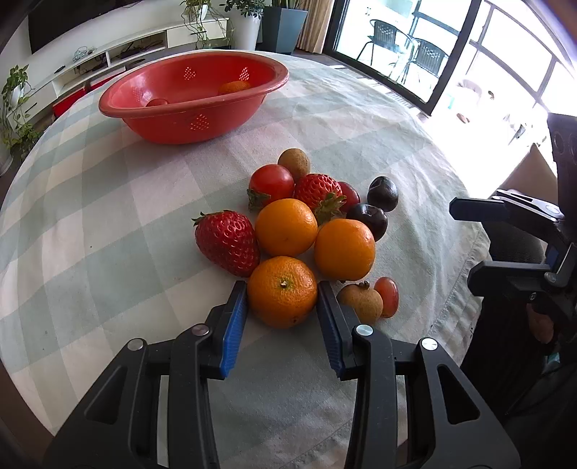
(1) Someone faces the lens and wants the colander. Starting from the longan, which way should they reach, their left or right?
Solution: Right
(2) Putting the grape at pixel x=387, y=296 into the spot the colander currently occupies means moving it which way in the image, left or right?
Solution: Left
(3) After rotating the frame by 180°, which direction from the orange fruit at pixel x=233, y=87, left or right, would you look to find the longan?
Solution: Left
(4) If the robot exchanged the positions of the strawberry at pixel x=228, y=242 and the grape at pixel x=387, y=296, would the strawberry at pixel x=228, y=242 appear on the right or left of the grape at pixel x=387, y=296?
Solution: Right
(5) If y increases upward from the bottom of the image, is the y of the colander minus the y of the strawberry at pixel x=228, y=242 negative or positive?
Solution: Positive
